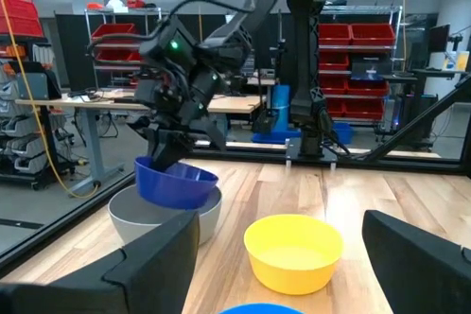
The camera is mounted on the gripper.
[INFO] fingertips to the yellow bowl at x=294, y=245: 4.1 cm right / 18.0 cm down / 26.2 cm forward
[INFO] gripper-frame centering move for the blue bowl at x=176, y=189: 11.3 cm left / 9.8 cm down
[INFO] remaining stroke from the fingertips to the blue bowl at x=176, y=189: 26.4 cm
